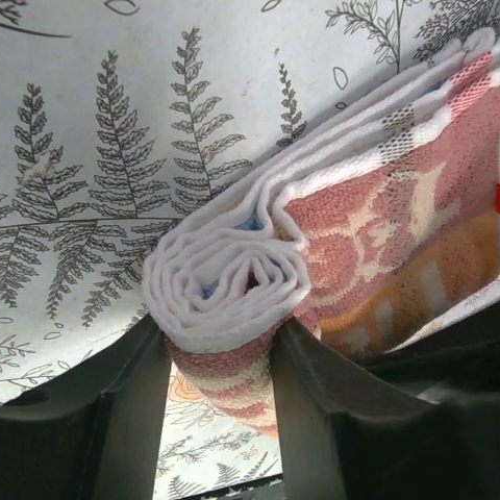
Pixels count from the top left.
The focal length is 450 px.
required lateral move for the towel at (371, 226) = right
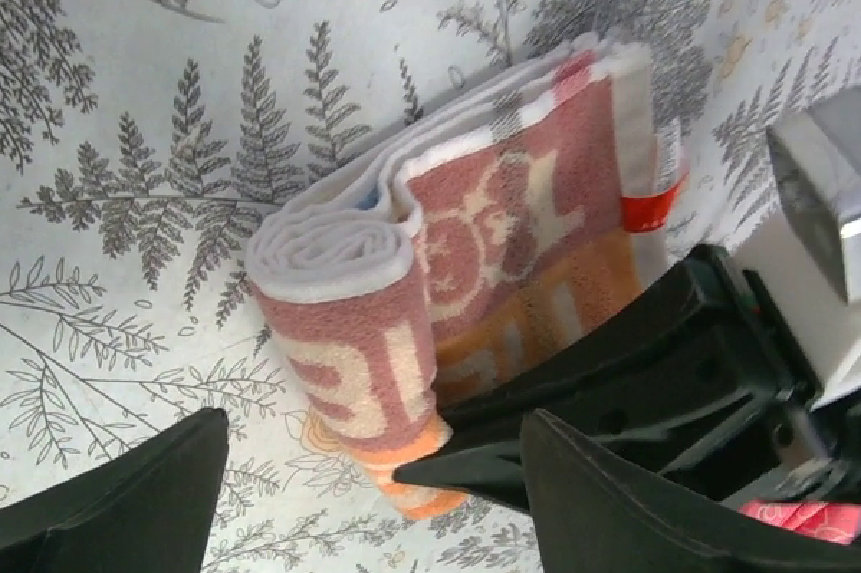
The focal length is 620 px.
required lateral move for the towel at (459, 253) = right
